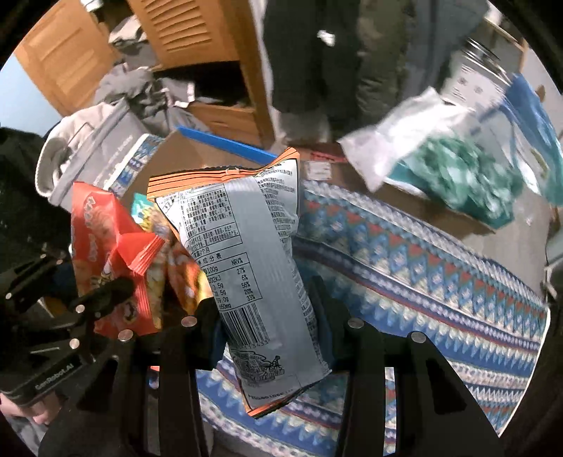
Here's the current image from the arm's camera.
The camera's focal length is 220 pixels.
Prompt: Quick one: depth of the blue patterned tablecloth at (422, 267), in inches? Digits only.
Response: 10.2

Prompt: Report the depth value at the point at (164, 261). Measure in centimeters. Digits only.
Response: 26.1

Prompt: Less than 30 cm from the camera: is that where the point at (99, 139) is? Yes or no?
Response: No.

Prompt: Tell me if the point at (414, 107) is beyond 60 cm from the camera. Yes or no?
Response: No.

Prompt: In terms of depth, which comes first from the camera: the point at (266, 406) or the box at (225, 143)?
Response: point at (266, 406)

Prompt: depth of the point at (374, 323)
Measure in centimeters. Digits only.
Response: 25.2

